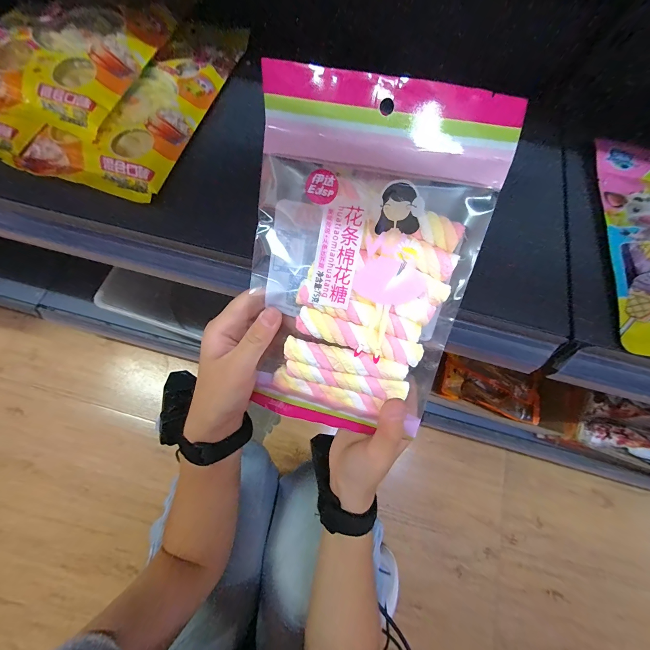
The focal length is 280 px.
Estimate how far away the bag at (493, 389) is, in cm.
57.9
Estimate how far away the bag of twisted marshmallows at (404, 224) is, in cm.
18.8
